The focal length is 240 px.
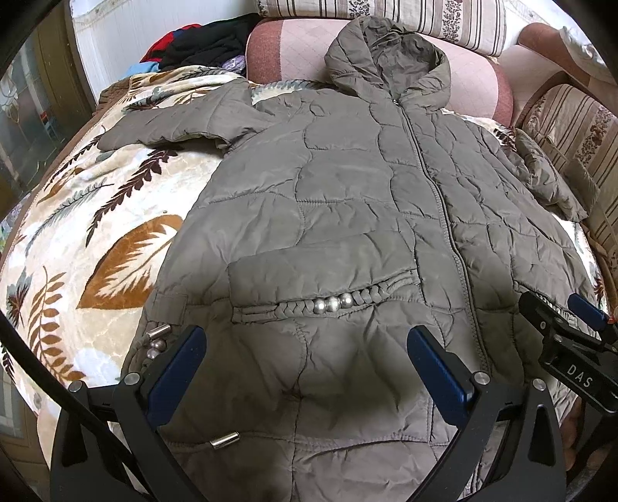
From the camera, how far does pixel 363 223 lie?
7.58 inches

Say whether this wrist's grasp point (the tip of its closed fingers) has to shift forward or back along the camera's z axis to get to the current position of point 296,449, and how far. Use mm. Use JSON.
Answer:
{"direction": "back", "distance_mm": 22}

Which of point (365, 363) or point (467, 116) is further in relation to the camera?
point (467, 116)

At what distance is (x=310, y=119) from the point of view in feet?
0.97

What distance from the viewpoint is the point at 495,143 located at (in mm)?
307

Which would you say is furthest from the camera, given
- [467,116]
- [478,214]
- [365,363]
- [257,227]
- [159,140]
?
[467,116]

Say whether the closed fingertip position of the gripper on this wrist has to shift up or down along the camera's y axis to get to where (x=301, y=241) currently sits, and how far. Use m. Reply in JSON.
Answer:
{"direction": "up", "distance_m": 0.048}

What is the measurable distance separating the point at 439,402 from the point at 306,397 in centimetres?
8.5

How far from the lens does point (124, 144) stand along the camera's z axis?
11.44 inches

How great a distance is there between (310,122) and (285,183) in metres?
0.14

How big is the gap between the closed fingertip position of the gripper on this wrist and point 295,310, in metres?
0.03

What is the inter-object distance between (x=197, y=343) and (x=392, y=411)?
11.8 centimetres

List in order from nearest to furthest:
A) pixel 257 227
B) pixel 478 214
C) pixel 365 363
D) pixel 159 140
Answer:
pixel 365 363, pixel 257 227, pixel 478 214, pixel 159 140

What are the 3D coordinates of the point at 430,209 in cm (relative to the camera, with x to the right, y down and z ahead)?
(12.4, -4.9, 21.5)

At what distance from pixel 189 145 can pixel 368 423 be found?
390mm

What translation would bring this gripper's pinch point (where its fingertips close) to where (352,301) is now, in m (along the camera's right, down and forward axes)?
(0.031, -0.005, 0.029)

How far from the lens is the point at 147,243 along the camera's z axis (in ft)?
0.70

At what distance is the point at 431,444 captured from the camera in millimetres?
102

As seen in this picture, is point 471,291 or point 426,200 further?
point 426,200

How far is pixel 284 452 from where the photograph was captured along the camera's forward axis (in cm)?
10.8

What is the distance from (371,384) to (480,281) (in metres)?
0.13

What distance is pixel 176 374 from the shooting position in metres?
0.07

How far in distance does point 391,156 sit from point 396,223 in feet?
0.40

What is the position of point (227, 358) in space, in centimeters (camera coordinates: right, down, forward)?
(-5.2, 6.5, 13.9)

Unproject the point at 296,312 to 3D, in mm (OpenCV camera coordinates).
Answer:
(-8, 37, 158)

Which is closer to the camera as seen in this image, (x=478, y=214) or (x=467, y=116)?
(x=478, y=214)

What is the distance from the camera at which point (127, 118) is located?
1.138ft
